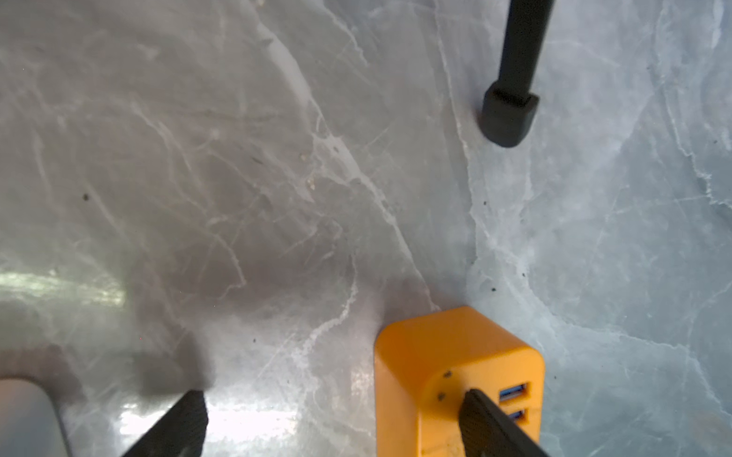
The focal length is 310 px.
| the spot at x=587, y=185 distance to camera | 151 mm |
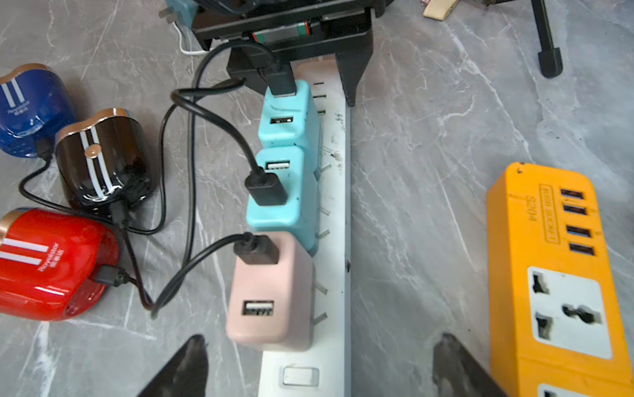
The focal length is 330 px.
| the spot at x=237, y=308 distance to camera | 134 mm |
